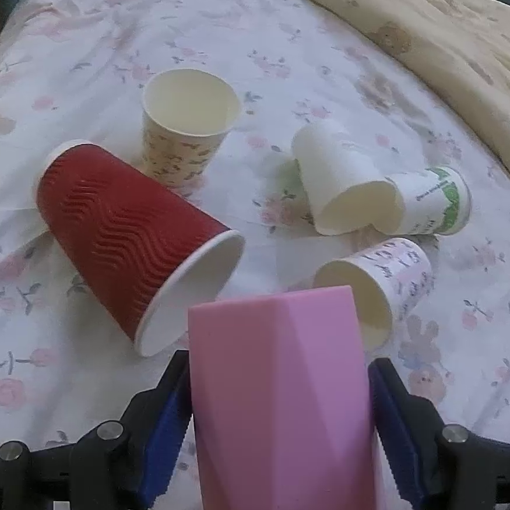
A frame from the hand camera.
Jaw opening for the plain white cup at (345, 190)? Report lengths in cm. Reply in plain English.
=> For the plain white cup at (345, 190), the width is 6 centimetres.
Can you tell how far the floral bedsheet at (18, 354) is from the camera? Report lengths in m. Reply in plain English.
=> The floral bedsheet at (18, 354) sits 0.17 metres from the camera.
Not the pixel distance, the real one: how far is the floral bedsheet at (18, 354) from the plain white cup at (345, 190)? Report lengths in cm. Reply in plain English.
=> The plain white cup at (345, 190) lies at a distance from the floral bedsheet at (18, 354) of about 24 centimetres.
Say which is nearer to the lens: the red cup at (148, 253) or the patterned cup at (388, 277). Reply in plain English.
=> Depth-wise, of the red cup at (148, 253) and the patterned cup at (388, 277), the nearer is the red cup.
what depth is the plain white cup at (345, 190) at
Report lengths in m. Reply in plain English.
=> The distance between the lens and the plain white cup at (345, 190) is 0.25 metres.
